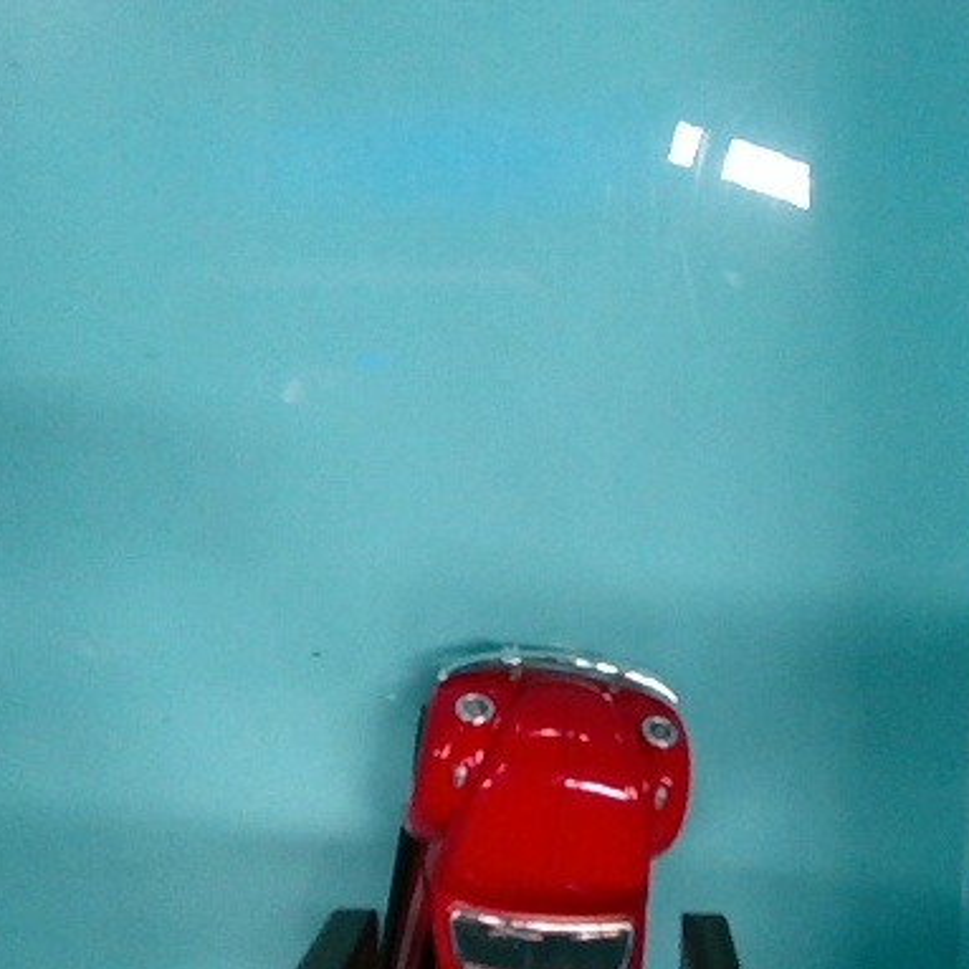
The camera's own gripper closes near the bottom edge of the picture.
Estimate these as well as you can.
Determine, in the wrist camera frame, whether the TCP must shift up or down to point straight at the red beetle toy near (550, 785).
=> Up in the wrist-cam view.
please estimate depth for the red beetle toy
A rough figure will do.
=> The red beetle toy sits about 0.15 meters away.
